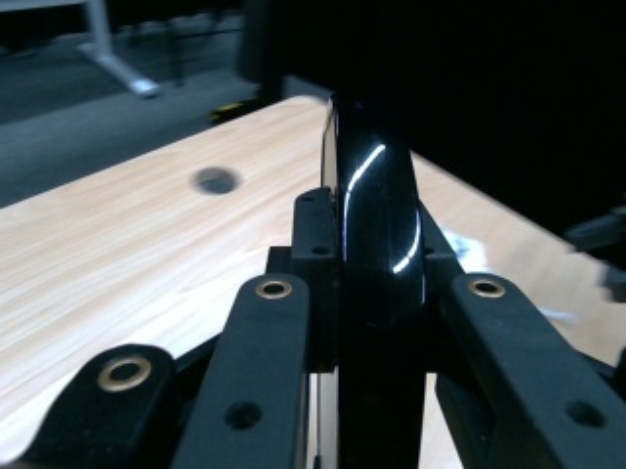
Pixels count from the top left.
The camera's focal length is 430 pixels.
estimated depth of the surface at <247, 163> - 51.3 centimetres
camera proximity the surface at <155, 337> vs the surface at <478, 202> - the surface at <155, 337>
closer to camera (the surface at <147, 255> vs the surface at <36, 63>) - the surface at <147, 255>
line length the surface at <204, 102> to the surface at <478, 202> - 158.2 centimetres
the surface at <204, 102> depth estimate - 185.9 centimetres
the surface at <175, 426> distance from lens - 6.1 centimetres
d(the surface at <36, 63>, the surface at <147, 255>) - 195.4 centimetres
